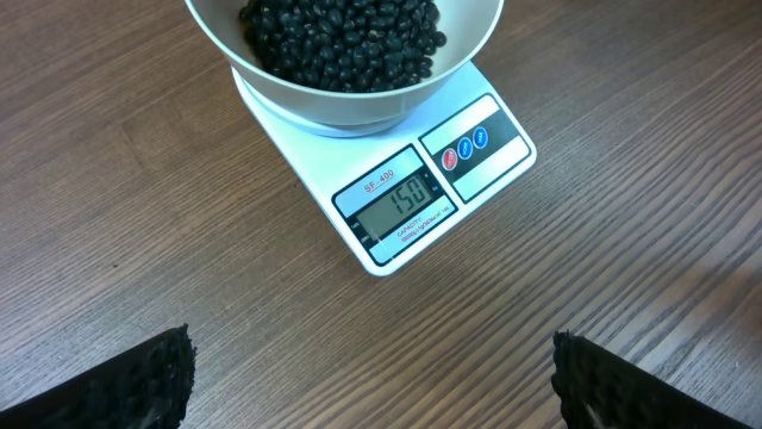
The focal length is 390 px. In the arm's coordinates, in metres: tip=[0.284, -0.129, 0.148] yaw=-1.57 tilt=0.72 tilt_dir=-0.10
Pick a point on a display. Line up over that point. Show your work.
Display: pixel (408, 197)
Spot straight below the gripper: (359, 331)
Gap right in the picture: about 0.030 m
Gap up in the picture: about 0.085 m
Picture right, in the arm's axes = (cos(yaw), sin(yaw)) = (cos(-1.57), sin(-1.57)) = (0.001, -1.000)
Picture up, in the arm's axes = (-sin(yaw), cos(yaw)) = (1.000, 0.001)
Move = gap right * picture right + gap up * picture up = 0.030 * (0.001, -1.000) + 0.085 * (1.000, 0.001) = (0.085, -0.030) m
Target = tip + move = (0.284, -0.129) + (0.085, -0.030) = (0.369, -0.159) m
Distance to move = sqrt(0.085^2 + (-0.030)^2) = 0.090 m
Lined up already (within 0.02 m)? 0.090 >= 0.02, so no
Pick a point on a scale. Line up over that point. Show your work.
Scale: pixel (398, 176)
Spot straight below the gripper: (359, 331)
Gap right in the picture: about 0.023 m
Gap up in the picture: about 0.098 m
Picture right, in the arm's axes = (cos(yaw), sin(yaw)) = (cos(-1.57), sin(-1.57)) = (0.001, -1.000)
Picture up, in the arm's axes = (-sin(yaw), cos(yaw)) = (1.000, 0.001)
Move = gap right * picture right + gap up * picture up = 0.023 * (0.001, -1.000) + 0.098 * (1.000, 0.001) = (0.098, -0.023) m
Target = tip + move = (0.284, -0.129) + (0.098, -0.023) = (0.382, -0.152) m
Distance to move = sqrt(0.098^2 + (-0.023)^2) = 0.101 m
Lined up already (within 0.02 m)? 0.101 >= 0.02, so no
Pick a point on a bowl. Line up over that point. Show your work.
Bowl: pixel (469, 18)
Spot straight below the gripper: (359, 331)
Gap right in the picture: about 0.057 m
Gap up in the picture: about 0.175 m
Picture right, in the arm's axes = (cos(yaw), sin(yaw)) = (cos(-1.57), sin(-1.57)) = (0.001, -1.000)
Picture up, in the arm's axes = (-sin(yaw), cos(yaw)) = (1.000, 0.001)
Move = gap right * picture right + gap up * picture up = 0.057 * (0.001, -1.000) + 0.175 * (1.000, 0.001) = (0.175, -0.057) m
Target = tip + move = (0.284, -0.129) + (0.175, -0.057) = (0.459, -0.186) m
Distance to move = sqrt(0.175^2 + (-0.057)^2) = 0.184 m
Lined up already (within 0.02 m)? 0.184 >= 0.02, so no
